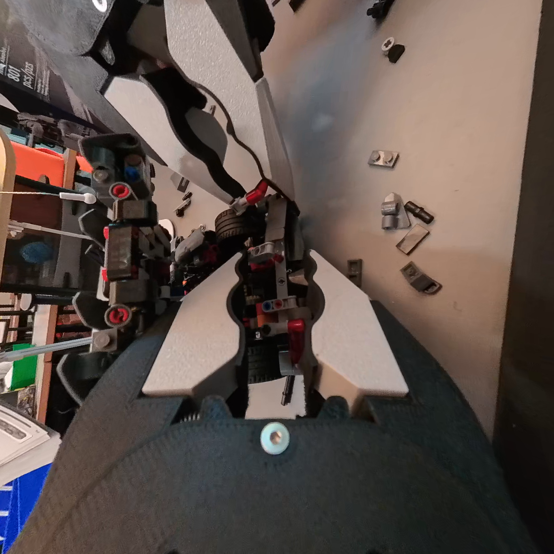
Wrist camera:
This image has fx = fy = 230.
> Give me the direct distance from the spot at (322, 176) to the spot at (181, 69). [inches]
4.1 in
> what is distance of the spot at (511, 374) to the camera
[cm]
9.4 cm.
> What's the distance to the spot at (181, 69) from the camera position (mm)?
I'd say 105 mm.
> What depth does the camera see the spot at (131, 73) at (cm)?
The camera is 11.7 cm from the spot at (131, 73).
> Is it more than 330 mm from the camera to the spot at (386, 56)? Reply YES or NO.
NO
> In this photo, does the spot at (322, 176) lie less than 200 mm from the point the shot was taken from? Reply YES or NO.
YES
